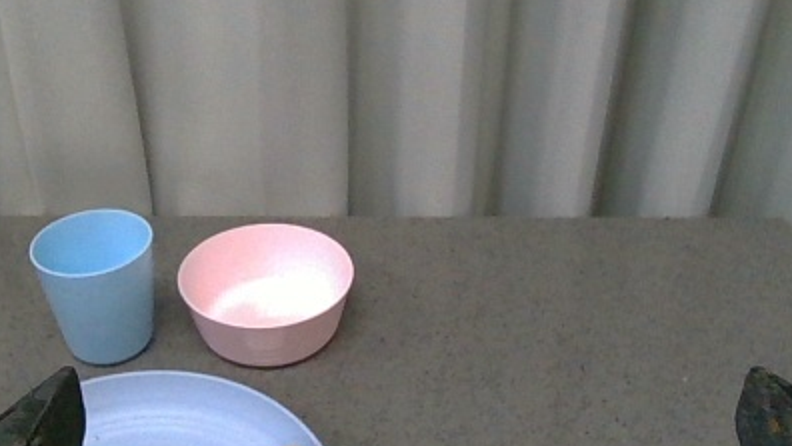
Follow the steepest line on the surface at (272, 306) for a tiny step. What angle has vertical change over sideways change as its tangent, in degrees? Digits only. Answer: 5
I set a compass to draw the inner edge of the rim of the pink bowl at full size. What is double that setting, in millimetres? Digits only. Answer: 117
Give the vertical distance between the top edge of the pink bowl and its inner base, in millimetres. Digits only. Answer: 40
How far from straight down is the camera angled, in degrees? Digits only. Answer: 59
